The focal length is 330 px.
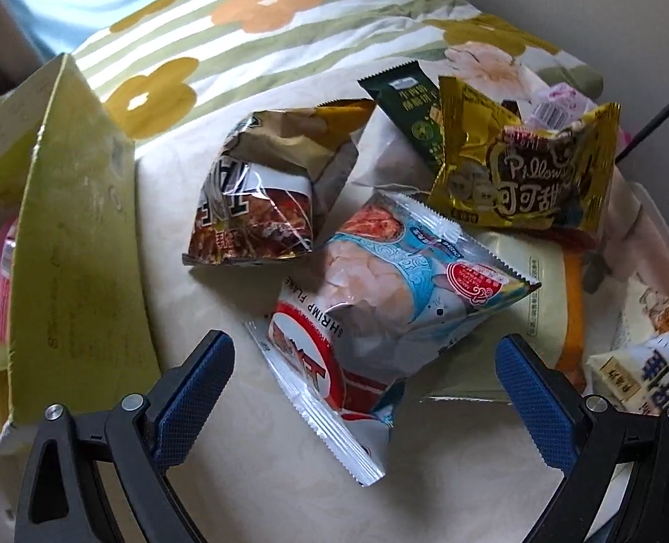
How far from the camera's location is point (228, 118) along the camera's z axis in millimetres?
253

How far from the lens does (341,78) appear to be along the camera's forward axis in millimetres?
259

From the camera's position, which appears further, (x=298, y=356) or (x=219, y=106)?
(x=219, y=106)

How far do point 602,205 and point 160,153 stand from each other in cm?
34.6

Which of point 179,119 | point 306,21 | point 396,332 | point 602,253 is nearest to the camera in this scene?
point 396,332

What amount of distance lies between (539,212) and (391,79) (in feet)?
0.430

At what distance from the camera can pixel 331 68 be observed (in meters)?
0.486

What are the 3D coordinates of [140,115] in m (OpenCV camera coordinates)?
(-0.388, -0.289, 0.499)

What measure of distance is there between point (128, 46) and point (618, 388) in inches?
43.08

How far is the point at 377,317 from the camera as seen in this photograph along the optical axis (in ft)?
0.402

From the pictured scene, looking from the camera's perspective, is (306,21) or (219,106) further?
(306,21)

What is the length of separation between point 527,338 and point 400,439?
0.307ft

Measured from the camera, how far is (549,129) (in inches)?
6.31

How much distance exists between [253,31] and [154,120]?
0.301 m

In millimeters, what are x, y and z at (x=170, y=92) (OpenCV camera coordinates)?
(-338, -344, 517)

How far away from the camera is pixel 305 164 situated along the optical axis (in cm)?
16.2

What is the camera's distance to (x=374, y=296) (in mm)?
126

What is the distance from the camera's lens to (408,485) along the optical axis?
0.537ft

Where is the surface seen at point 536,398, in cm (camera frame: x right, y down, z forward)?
(5.6, 3.8, 7.4)

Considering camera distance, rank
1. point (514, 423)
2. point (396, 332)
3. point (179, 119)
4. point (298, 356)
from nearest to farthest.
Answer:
1. point (396, 332)
2. point (298, 356)
3. point (514, 423)
4. point (179, 119)

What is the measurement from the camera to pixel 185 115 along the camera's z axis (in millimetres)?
501

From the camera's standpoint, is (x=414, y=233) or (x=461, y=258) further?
(x=414, y=233)

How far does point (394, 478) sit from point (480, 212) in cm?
16.5
